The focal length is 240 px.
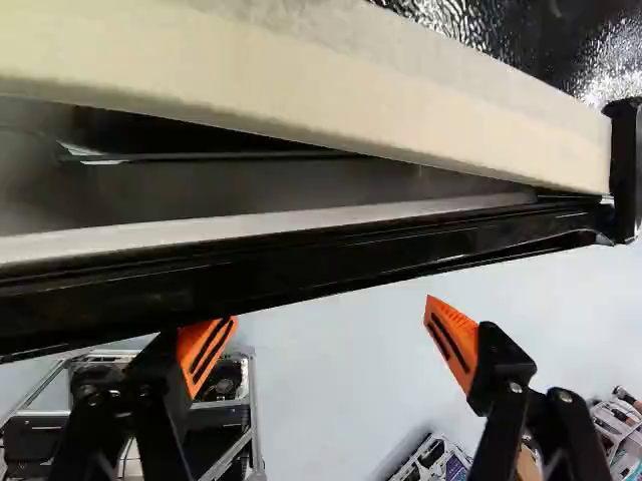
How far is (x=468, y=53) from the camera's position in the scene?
109mm

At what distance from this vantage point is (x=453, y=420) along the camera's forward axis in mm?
1479

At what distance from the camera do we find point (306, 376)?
1.056 meters

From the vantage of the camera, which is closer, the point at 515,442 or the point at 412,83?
the point at 515,442

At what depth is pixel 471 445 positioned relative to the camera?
5.248 feet

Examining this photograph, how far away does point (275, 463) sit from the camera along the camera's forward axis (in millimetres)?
1101

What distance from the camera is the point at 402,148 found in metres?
0.110

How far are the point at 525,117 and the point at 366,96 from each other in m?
0.094

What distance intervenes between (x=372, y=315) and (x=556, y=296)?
138.4 cm

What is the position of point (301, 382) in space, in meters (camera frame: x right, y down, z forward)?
(-0.131, 0.582, 1.054)

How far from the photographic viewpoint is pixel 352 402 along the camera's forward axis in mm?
1178

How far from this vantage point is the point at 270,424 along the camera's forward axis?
1.050 meters

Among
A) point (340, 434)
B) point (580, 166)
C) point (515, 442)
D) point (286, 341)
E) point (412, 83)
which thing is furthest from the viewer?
point (340, 434)

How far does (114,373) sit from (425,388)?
1.398m

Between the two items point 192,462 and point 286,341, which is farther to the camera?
point 286,341

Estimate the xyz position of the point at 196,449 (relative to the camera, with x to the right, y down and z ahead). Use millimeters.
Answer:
(-318, 470, 554)

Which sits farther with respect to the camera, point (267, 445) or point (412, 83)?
point (267, 445)

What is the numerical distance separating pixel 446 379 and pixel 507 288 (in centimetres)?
63.2

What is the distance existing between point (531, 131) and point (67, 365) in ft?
3.649

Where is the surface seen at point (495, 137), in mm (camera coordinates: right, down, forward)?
(85, -58, 123)

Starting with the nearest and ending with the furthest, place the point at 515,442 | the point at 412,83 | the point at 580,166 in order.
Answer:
the point at 515,442
the point at 412,83
the point at 580,166

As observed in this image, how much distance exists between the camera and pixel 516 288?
1408mm

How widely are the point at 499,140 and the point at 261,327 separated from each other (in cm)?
96.3
